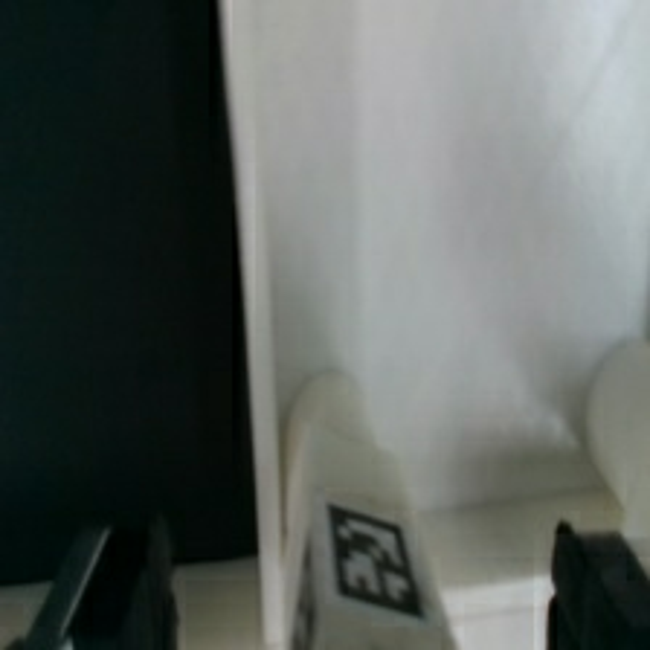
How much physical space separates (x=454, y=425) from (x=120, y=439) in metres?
0.121

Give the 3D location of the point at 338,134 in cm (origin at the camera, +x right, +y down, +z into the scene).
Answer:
(0.3, -3.4, 14.9)

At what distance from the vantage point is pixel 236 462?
0.550ft

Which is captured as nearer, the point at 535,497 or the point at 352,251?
the point at 352,251

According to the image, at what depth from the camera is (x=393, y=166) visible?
15.2 centimetres

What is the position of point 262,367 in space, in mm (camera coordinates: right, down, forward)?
(-21, 8, 141)

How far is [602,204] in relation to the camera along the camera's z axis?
162mm

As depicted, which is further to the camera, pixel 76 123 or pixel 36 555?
pixel 36 555

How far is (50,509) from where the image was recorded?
6.45 inches

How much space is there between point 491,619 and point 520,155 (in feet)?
0.295

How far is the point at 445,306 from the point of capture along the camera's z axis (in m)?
0.163

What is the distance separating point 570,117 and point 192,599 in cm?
16.1

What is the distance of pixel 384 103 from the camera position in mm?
148

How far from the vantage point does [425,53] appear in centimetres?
14.7

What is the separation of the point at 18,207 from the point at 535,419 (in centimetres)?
18.4

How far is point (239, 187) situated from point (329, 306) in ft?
0.124

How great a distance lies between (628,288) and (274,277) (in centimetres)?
13.0

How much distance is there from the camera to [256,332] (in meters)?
0.138

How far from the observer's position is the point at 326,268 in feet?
0.513

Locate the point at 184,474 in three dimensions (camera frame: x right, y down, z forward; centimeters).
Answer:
(-5.3, 3.2, 16.6)

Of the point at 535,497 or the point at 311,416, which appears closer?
the point at 311,416
